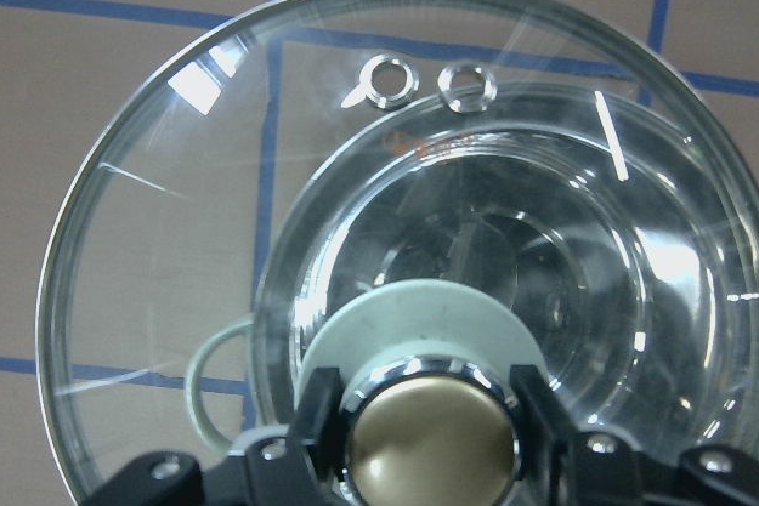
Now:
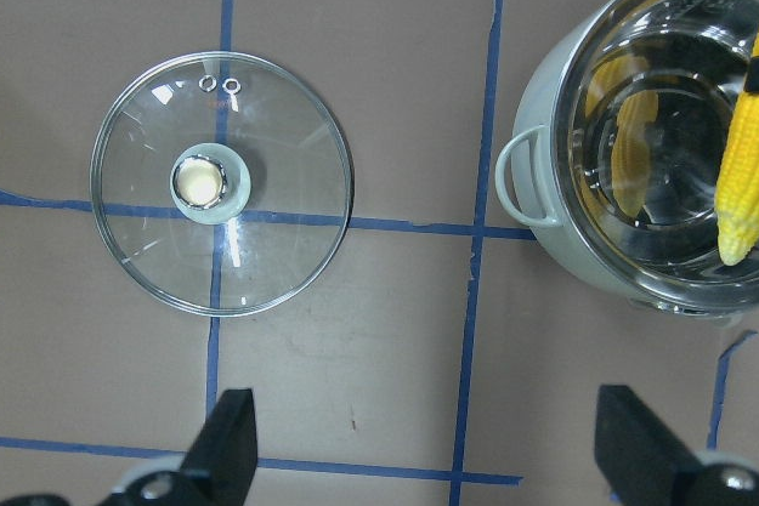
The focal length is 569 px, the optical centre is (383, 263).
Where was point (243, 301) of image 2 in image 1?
out of view
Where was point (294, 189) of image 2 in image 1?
out of view
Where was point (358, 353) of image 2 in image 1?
out of view
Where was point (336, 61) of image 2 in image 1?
[51, 157]
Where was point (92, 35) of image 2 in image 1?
out of view
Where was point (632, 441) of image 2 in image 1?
on the gripper
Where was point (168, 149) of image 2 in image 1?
out of view
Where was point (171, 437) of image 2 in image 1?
out of view
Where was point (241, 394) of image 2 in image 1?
on the gripper
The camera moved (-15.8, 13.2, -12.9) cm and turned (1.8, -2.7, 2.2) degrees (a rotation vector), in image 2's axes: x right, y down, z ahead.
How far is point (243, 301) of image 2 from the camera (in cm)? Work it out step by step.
Same point in image 1: out of view, so can't triangulate
Depth by eye ≈ 53.0 cm
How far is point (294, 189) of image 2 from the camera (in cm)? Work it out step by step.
Same point in image 1: out of view, so can't triangulate
Depth by eye ≈ 51.9 cm
